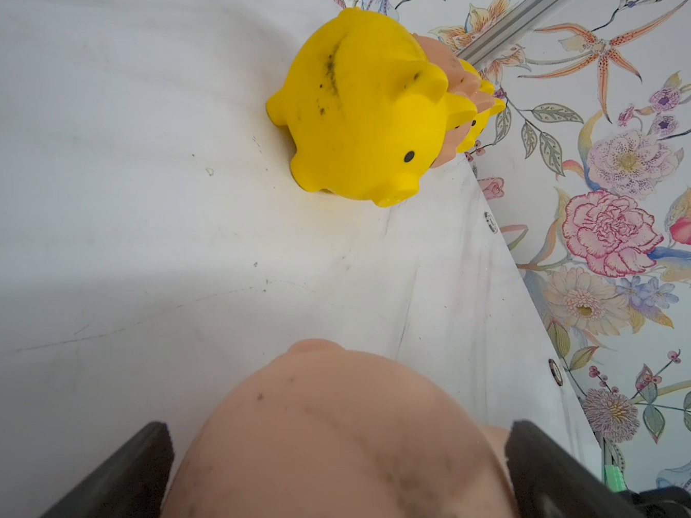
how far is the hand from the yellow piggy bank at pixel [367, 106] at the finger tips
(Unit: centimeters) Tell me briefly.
About 15.5cm.
